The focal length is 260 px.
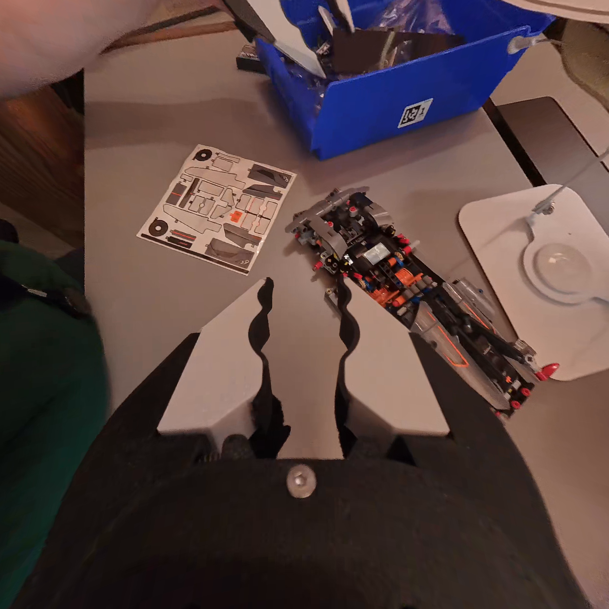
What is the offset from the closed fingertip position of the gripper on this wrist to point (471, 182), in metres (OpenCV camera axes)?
(0.225, -0.149, 0.192)

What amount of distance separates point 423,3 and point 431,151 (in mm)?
215

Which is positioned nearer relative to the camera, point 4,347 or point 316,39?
point 4,347

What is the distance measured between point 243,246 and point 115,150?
240 millimetres

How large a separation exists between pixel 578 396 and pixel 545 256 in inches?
6.06

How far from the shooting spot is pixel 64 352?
9.34 inches

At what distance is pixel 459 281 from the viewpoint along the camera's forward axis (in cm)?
25.2

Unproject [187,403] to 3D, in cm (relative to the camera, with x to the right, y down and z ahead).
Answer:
(-3.1, 2.6, 6.8)

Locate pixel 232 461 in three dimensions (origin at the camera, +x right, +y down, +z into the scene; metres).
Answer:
(-0.015, 0.032, 0.052)

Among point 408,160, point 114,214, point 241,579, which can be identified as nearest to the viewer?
point 241,579

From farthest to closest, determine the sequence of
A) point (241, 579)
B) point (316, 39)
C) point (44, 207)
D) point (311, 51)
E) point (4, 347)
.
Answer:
1. point (44, 207)
2. point (316, 39)
3. point (311, 51)
4. point (4, 347)
5. point (241, 579)

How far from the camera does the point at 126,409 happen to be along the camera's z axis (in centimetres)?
6.6

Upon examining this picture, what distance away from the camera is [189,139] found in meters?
0.363

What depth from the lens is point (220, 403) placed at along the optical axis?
68 mm

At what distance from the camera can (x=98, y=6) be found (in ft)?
0.893

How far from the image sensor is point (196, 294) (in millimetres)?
294

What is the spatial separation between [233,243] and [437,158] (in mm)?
305

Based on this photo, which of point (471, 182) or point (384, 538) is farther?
point (471, 182)

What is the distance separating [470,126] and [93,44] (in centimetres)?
50.0

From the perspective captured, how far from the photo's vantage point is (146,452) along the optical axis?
57mm

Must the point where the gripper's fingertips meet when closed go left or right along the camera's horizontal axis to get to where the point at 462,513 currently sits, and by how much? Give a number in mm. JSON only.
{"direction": "right", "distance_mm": 28}

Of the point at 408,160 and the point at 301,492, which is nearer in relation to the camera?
the point at 301,492

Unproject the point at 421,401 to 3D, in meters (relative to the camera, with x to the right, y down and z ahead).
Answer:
(0.032, 0.026, 0.069)

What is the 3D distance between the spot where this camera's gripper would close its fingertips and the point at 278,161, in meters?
0.273

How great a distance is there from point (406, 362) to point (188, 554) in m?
0.069

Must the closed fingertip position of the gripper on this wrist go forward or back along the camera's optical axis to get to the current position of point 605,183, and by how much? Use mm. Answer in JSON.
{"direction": "forward", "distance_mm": 192}

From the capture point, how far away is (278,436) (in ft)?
0.818
